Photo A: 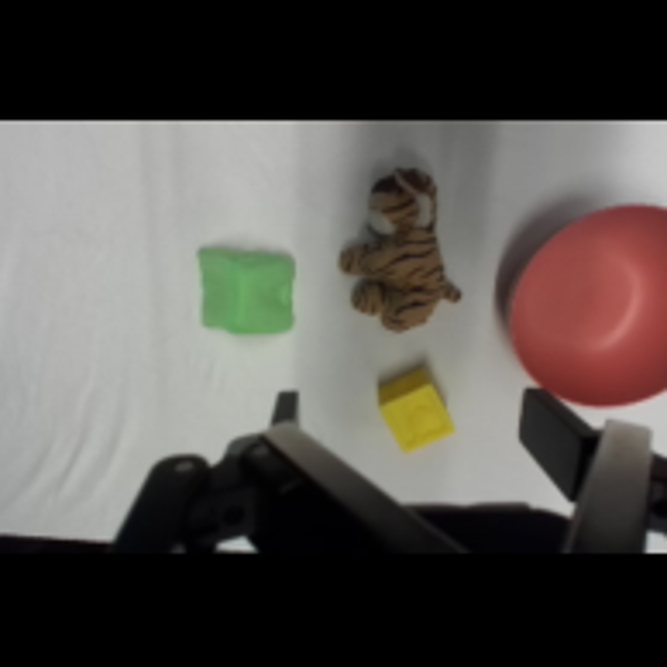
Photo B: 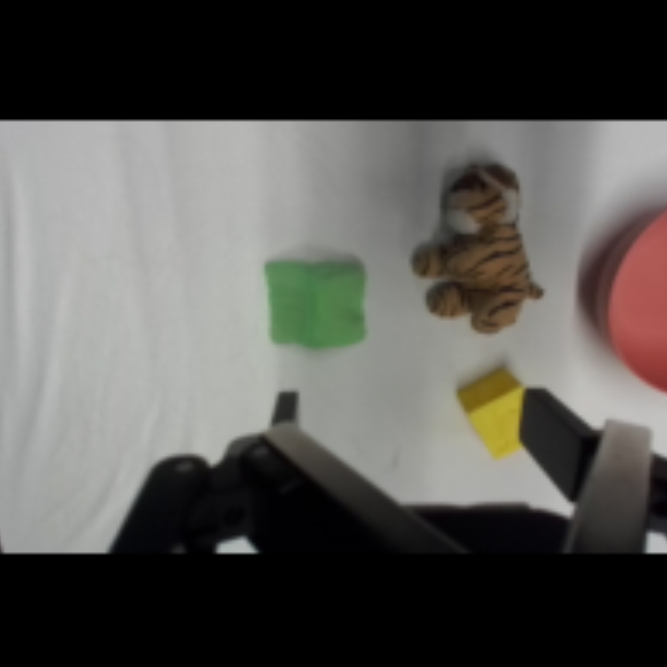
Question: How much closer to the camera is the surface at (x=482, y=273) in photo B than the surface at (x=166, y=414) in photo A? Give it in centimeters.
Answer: 13.2 centimeters

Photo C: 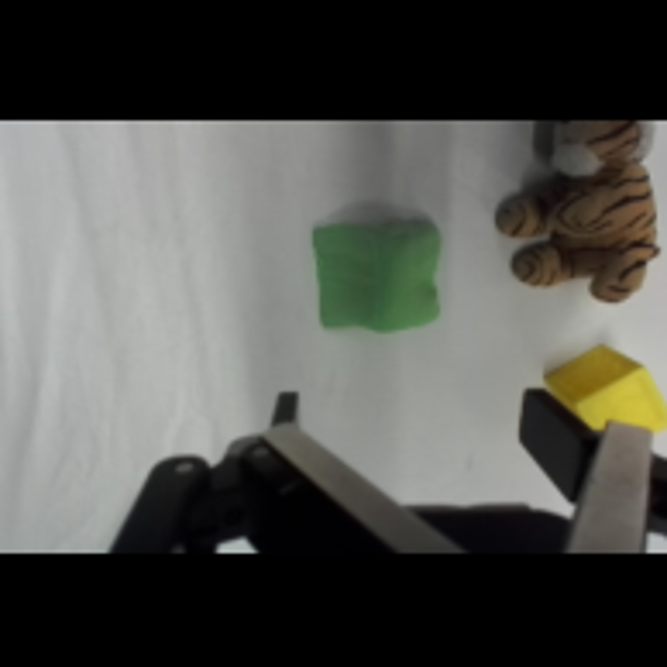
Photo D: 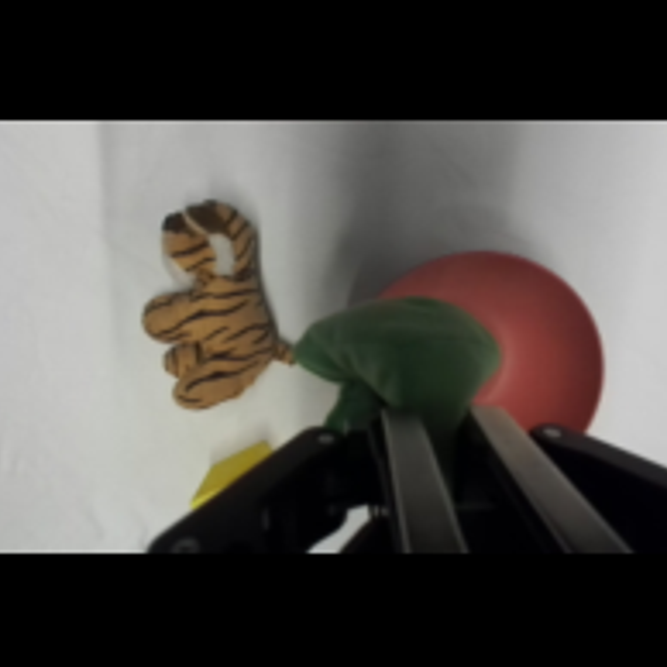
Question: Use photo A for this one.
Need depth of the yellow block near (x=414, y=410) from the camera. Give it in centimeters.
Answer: ~39.6 centimeters

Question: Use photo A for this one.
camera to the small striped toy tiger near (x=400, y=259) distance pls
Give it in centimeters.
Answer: ~35.3 centimeters

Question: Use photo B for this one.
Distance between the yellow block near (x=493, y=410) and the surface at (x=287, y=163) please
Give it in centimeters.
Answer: ~29.5 centimeters

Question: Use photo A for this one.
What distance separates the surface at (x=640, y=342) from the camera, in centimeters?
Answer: ~39.9 centimeters

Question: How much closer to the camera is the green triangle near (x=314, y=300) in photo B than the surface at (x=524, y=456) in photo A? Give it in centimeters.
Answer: 8.5 centimeters

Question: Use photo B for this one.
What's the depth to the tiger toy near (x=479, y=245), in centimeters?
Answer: ~33.9 centimeters

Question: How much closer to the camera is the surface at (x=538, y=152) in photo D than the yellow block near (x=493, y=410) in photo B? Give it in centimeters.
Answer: 7.6 centimeters

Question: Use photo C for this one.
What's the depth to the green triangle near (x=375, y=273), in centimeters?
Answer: ~29.4 centimeters

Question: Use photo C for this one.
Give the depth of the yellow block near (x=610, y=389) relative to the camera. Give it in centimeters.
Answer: ~30.5 centimeters

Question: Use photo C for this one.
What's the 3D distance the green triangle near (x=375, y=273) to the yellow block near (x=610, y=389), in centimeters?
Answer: ~19.2 centimeters

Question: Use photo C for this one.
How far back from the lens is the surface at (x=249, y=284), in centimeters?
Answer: ~34.2 centimeters

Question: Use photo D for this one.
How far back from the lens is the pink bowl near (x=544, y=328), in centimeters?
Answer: ~29.3 centimeters

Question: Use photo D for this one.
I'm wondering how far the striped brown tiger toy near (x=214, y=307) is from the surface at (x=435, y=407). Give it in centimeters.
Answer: ~18.4 centimeters

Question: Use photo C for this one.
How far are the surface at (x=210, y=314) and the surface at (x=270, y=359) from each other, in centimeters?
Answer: ~6.2 centimeters

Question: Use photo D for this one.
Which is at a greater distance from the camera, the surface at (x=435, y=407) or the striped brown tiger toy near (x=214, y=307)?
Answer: the striped brown tiger toy near (x=214, y=307)

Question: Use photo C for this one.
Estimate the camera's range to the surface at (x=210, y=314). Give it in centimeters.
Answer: ~34.9 centimeters

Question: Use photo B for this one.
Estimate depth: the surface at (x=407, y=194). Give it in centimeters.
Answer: ~38.7 centimeters

